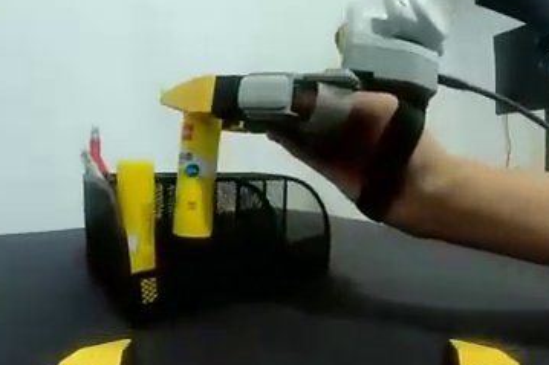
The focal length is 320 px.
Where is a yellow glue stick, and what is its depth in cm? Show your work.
Location: (202, 130)
Edge pixels: (177, 174), (214, 177)
Size in the image = sqrt((214 - 177)^2 + (177 - 174)^2) = 37 px
Actual size ≈ 2.7 cm
Depth = focal length * actual size / size in the image = 320 * 2.7 / 37 = 23.4 cm
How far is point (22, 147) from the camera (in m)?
0.399
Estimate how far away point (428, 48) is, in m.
0.181
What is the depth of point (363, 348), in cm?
18.9
